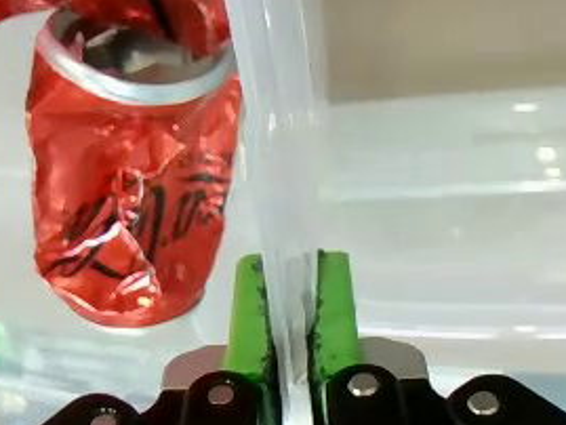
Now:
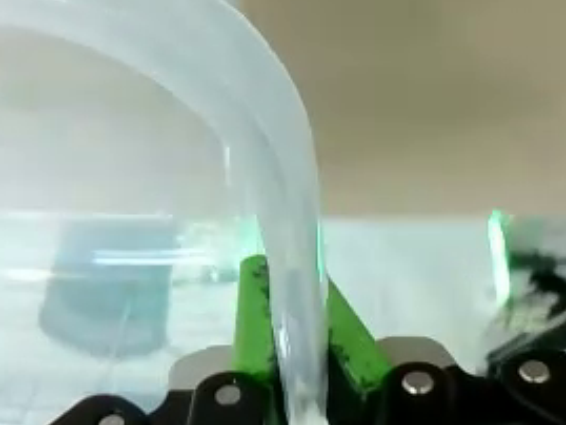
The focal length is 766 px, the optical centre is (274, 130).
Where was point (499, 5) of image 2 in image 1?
out of view
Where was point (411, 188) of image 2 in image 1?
out of view
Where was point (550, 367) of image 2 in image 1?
on the gripper
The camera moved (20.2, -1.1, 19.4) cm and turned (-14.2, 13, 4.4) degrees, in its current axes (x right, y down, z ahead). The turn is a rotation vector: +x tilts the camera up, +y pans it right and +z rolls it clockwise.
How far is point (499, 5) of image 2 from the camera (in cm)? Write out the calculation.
Match in image 1: out of view, so can't triangulate
Estimated depth ~ 21.2 cm
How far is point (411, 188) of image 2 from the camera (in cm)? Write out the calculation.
Match in image 1: out of view, so can't triangulate
Estimated depth ~ 27.4 cm
